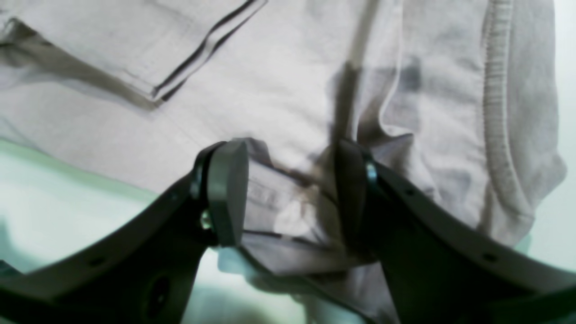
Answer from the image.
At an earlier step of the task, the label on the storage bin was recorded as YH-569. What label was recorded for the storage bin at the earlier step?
YH-569
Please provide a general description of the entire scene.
A crumpled grey fabric item with visible seams lies across a pale surface. Two dark gripper fingers extend into the view from the lower edge, positioned over the fabric. The pale surface is visible around parts of the fabric.
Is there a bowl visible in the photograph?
No, there is not.
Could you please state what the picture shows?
The picture shows a close view of two dark gripper fingers at a rumpled piece of grey fabric on a pale surface.
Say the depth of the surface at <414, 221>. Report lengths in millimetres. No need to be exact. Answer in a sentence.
Its depth is about 65 millimeters.
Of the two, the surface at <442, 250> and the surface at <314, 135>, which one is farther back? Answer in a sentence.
The surface at <314, 135> is further away.
